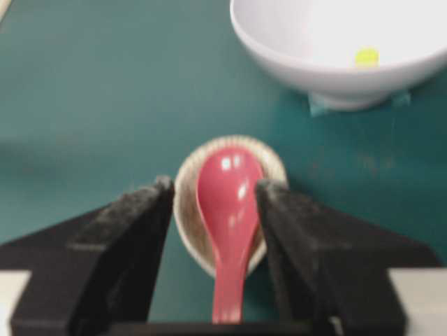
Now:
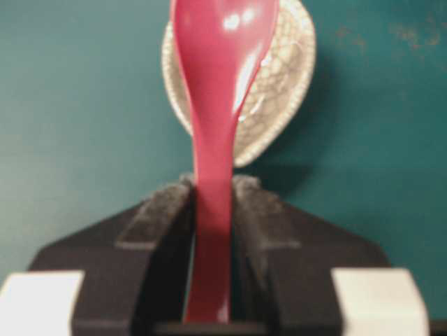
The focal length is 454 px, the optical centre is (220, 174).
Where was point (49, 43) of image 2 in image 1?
[90, 200]
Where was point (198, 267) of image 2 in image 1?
out of view
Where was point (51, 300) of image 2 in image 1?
out of view
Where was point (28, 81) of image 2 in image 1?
hidden
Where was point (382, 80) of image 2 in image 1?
[350, 199]
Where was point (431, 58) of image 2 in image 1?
[389, 177]
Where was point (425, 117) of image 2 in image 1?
[389, 226]
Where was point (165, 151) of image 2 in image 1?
[183, 277]
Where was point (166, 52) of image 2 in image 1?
[176, 201]
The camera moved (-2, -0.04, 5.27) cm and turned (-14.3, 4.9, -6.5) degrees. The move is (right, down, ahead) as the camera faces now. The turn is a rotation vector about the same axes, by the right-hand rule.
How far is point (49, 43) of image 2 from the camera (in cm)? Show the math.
In image 1: (90, 200)
Lens distortion: small
Without the rotation = (90, 200) rotated by (14.3, -4.9, 6.5) degrees = (48, 67)
Shift in y = 67 − 43 = 24 px
Pixels from centre = 67 − 174 = -107 px
Depth = (focal length × move down − pixels from centre × move ahead) ÷ shift = (454 × (-0.04) − (-107) × 5.27) ÷ 24 = (-18.16 − (-563.89)) ÷ 24 = 545.73 ÷ 24 = 22.7 cm
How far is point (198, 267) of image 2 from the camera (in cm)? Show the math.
In image 1: out of view, so can't triangulate
Estimated depth ≈ 15.7 cm
